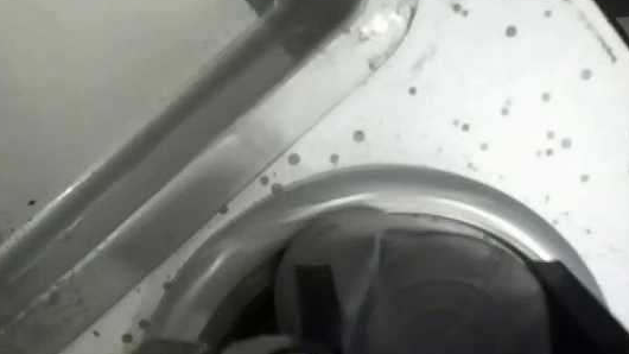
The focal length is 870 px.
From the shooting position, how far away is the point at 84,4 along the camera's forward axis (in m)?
0.283

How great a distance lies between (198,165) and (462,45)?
7.8cm

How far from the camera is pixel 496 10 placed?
0.782 feet

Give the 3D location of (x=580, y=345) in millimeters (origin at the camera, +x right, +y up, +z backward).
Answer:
(42, -27, -138)

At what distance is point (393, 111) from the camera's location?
237 mm

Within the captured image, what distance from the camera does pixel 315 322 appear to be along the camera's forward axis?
140 mm

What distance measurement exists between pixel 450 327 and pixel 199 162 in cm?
10.0

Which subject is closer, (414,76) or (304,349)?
(304,349)

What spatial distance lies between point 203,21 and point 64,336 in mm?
118

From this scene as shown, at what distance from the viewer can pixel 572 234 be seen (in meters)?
0.251

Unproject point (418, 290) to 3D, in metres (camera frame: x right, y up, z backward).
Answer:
(0.018, -0.020, -0.151)

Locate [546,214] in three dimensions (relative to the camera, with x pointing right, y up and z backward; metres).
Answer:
(0.066, -0.011, -0.249)

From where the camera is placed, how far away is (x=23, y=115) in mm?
283

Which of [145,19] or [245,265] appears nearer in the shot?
[245,265]

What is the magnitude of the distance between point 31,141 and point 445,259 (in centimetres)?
17.7

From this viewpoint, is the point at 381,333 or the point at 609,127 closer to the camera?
the point at 381,333

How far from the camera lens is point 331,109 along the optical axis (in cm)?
23.0

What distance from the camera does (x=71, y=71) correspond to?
284 millimetres

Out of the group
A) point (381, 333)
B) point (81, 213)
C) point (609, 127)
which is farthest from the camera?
point (81, 213)

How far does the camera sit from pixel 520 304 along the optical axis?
15.0cm

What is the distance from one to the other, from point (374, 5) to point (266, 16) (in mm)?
72

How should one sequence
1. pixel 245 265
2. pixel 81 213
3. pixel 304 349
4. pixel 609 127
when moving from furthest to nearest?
1. pixel 81 213
2. pixel 609 127
3. pixel 245 265
4. pixel 304 349

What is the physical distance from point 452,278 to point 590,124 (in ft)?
0.377
